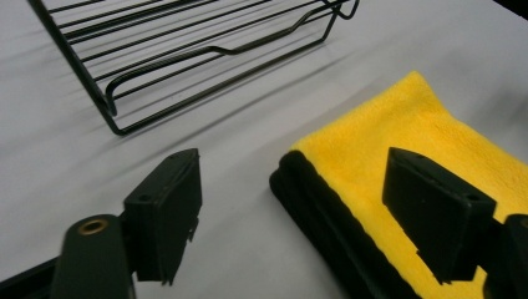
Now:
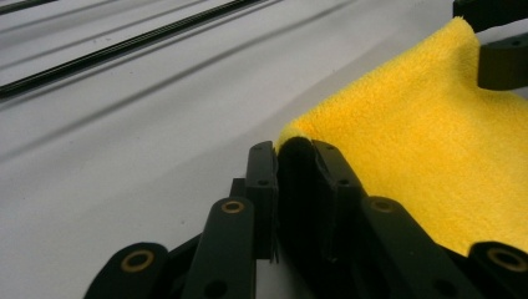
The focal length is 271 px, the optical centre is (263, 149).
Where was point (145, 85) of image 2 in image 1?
[204, 124]
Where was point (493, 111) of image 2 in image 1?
[445, 133]
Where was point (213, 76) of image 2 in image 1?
[247, 116]
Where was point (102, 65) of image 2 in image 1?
[178, 112]
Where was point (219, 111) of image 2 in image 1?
[252, 139]
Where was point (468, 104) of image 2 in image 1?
[426, 128]
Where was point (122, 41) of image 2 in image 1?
[189, 96]
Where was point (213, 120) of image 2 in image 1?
[249, 144]
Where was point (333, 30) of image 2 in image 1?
[328, 80]
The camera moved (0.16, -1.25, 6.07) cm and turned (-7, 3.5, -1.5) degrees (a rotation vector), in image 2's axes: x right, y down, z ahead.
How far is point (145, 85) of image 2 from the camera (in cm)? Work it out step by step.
Match in image 1: (204, 124)
Lens distortion: small
Corrected for the turn = (204, 124) rotated by (7, -3.5, 1.5) degrees = (186, 88)
Disparity in x = 186 − 145 = 41 px
Pixels from centre = 186 − 263 = -77 px
Depth = (focal length × move right − pixels from centre × move ahead) ÷ disparity = (271 × 0.16 − (-77) × 6.07) ÷ 41 = (43.36 − (-467.39)) ÷ 41 = 510.75 ÷ 41 = 12.5 cm
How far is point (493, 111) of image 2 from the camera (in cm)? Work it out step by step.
Match in image 1: (445, 133)
Lens distortion: small
Corrected for the turn = (445, 133) rotated by (7, -3.5, 1.5) degrees = (425, 105)
Disparity in x = 425 − 493 = -68 px
Pixels from centre = 425 − 263 = 162 px
Depth = (focal length × move right − pixels from centre × move ahead) ÷ disparity = (271 × 0.16 − 162 × 6.07) ÷ (-68) = (43.36 − 983.34) ÷ (-68) = -939.98 ÷ (-68) = 13.8 cm
